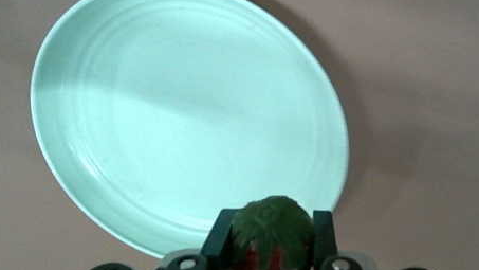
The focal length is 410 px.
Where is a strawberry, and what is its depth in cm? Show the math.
Location: (272, 241)
Opposite edges: (232, 244), (313, 244)
Span in the image = 313 − 232 = 81 px
Real span ≈ 2.7 cm
Depth = focal length × real span / span in the image = 410 × 2.7 / 81 = 13.7 cm
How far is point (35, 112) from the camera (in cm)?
25.3
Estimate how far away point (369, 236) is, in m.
0.292
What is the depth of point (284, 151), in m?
0.266
